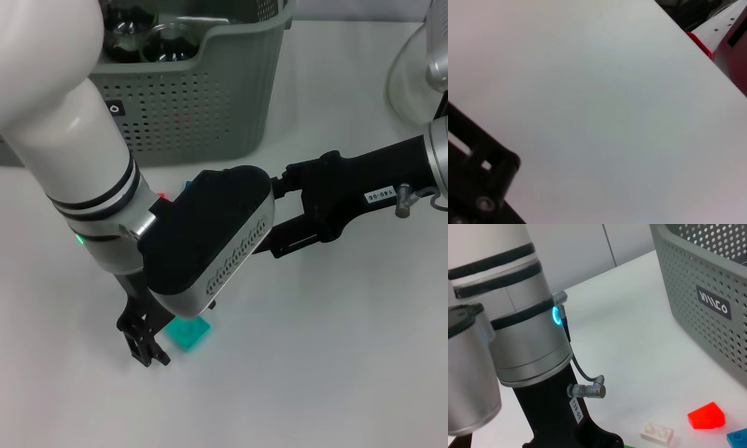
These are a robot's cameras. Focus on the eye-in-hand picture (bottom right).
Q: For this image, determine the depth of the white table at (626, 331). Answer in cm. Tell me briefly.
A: The camera is separated from the white table at (626, 331) by 48.3 cm.
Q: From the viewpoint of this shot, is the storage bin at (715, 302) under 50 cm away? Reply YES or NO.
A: YES
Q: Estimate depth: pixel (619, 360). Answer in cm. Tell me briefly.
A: The z-distance from the camera to pixel (619, 360) is 43.6 cm.
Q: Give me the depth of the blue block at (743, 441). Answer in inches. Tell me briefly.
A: Measured from the camera, the blue block at (743, 441) is 11.0 in away.
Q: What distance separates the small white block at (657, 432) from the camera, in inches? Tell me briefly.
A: In camera coordinates, the small white block at (657, 432) has a depth of 12.6 in.
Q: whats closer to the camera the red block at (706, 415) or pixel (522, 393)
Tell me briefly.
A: Of the red block at (706, 415) and pixel (522, 393), the camera is closer to pixel (522, 393).
